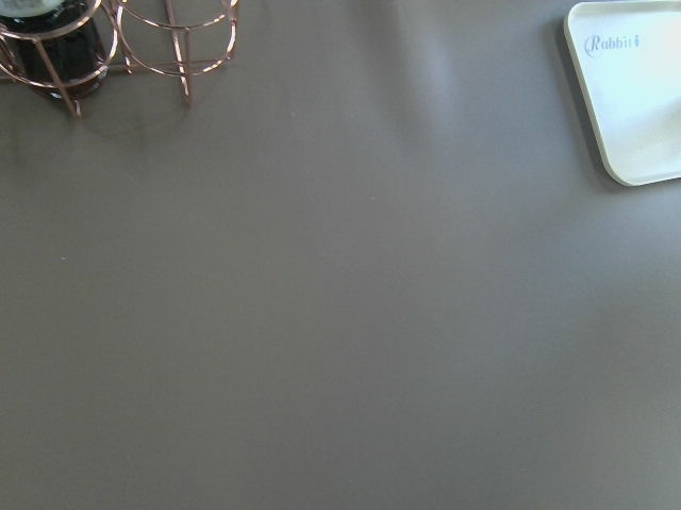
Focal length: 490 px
Given 110cm, is the point at x=399, y=338 nearer the camera than that? Answer in JSON.
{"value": true}
Along the viewing direction, how far away is the point at x=222, y=437, in centimetres? Answer in JSON.
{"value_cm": 39.3}
i need the depth for the point at x=186, y=307
I need it in centimetres. Answer in JSON.
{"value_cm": 40.3}
Quick sanity check: the point at x=276, y=225 more than 27cm out from the camera? Answer in JSON.
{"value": true}
What's the 3D distance the point at x=496, y=383 to the point at x=222, y=437, in centimetres? Answer in JSON.
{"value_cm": 25.2}
what is distance of the point at x=572, y=205 to the camera
I need it in centimetres. Answer in JSON.
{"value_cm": 52.9}
How far from the point at x=276, y=225 is the point at x=186, y=307, in centimetres? Answer in JSON.
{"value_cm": 10.3}
What depth would a depth sensor at the camera report for the point at x=496, y=383, in centimetres? Answer in JSON.
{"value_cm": 46.6}
